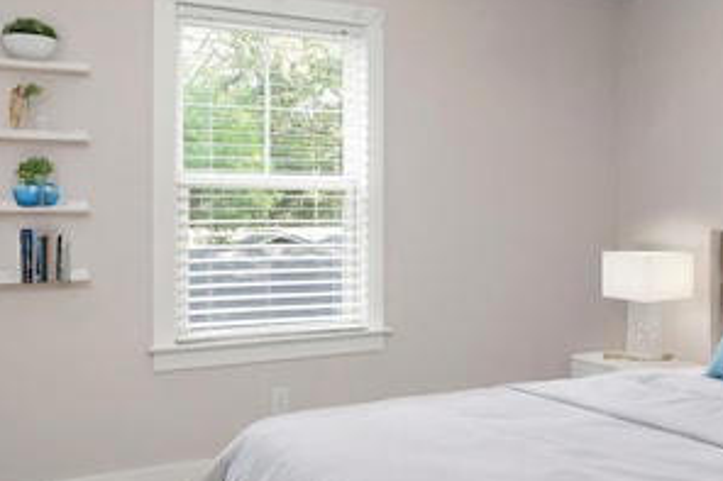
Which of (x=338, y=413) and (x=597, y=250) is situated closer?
(x=338, y=413)

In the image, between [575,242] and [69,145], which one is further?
[575,242]

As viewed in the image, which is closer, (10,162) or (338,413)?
(338,413)

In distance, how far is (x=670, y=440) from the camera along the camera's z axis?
2562 mm

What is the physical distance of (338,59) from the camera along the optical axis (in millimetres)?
4232

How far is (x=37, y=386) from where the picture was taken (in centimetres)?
360

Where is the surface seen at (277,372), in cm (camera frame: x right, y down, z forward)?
(-41, 64, 408)

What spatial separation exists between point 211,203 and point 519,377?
79.1 inches

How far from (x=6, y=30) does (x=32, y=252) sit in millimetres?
928

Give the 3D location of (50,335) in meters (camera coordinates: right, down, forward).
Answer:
(-1.32, 0.40, 3.61)

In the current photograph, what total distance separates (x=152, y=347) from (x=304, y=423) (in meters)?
1.20

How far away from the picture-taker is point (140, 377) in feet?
12.4

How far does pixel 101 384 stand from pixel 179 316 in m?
0.45

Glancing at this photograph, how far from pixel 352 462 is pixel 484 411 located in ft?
2.41

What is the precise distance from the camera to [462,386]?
451cm

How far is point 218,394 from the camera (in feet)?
13.0

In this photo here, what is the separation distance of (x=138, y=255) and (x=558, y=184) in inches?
95.4

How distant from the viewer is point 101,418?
3.72m

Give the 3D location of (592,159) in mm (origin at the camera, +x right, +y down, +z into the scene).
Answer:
(1402, -490, 4892)

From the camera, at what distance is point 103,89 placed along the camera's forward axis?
145 inches

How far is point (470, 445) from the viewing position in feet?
8.37

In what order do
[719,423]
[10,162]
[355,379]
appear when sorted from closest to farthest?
[719,423] → [10,162] → [355,379]

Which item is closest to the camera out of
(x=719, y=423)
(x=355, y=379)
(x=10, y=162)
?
(x=719, y=423)
